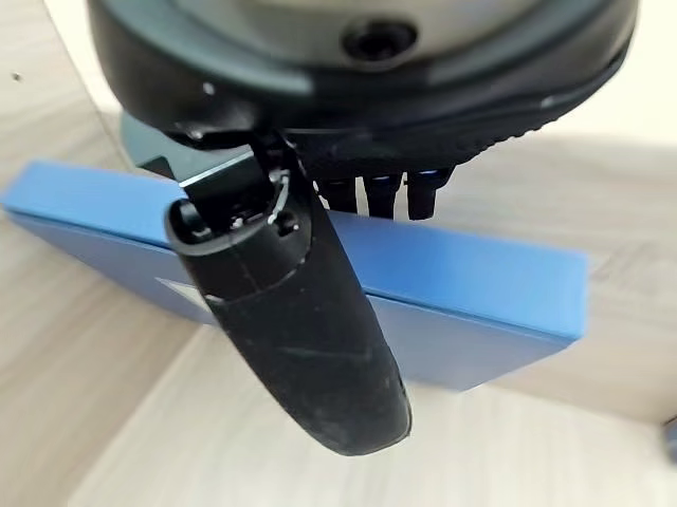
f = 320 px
Operator: please estimate depth for the surface at (374, 169)
Measure in centimeters.
Robot: About 7.7 cm
Operator: So how far away from us is the surface at (479, 351) in this picture (centimeters)?
Robot: About 14.2 cm
Operator: Estimate the distance between the camera and the surface at (579, 196). Measure in centimeters.
Robot: About 17.1 cm
Operator: distance camera the surface at (490, 251)
Measure in centimeters.
Robot: About 11.4 cm
Operator: depth of the surface at (417, 339)
Measure in centimeters.
Robot: About 15.3 cm
Operator: Is the surface at (267, 279) more distant from the camera than 3.1 cm?
Robot: Yes
Operator: What's the distance from my viewpoint to the surface at (408, 286) (centimeters)?
Robot: About 11.2 cm
